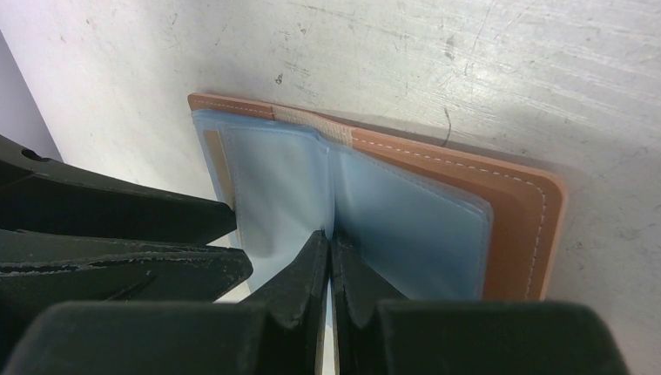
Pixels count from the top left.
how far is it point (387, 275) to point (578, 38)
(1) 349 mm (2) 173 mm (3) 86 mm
3
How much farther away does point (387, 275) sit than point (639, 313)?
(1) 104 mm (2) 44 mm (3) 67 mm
2
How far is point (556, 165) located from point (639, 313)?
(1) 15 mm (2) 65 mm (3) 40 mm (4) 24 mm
3
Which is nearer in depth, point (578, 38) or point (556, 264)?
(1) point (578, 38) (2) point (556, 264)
1
